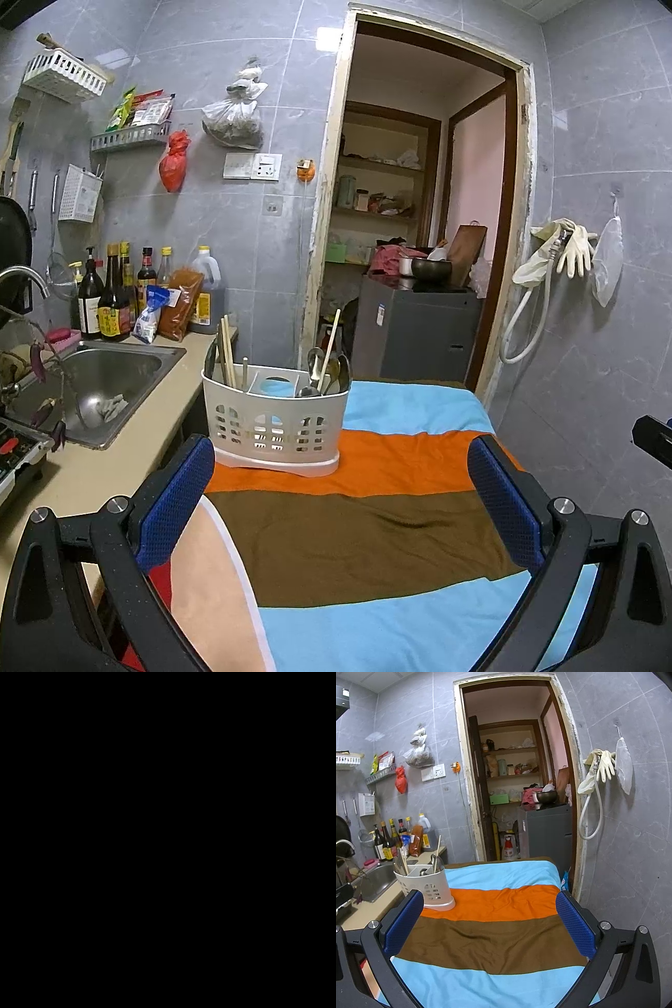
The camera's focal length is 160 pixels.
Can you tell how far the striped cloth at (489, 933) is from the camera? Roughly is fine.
~13 inches.

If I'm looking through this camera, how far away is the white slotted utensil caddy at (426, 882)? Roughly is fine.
~15 inches.

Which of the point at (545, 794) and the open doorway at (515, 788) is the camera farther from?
The open doorway at (515, 788).

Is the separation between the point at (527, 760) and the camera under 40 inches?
No.

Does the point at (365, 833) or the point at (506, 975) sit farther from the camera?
The point at (365, 833).

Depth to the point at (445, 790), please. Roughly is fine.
~36 inches.

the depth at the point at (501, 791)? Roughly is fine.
~87 inches.

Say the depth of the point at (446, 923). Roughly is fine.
~14 inches.

